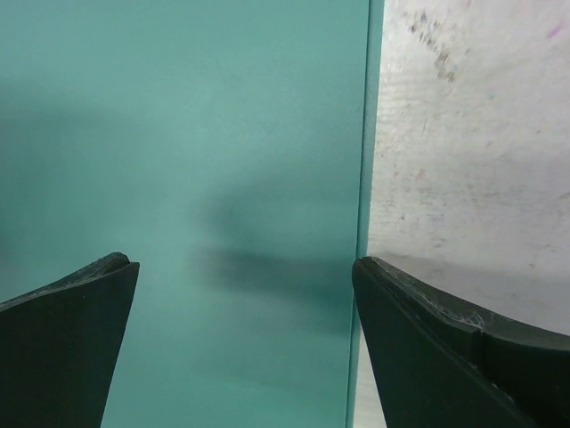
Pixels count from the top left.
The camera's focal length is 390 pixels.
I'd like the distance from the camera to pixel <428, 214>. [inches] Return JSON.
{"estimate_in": 6.4}
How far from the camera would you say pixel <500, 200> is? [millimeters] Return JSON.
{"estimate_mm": 155}
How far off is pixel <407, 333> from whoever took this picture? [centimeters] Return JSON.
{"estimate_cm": 10.3}
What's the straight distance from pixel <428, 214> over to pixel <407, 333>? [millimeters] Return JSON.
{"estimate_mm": 73}
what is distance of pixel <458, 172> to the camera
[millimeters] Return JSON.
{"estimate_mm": 158}
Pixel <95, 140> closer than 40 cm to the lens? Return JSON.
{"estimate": true}
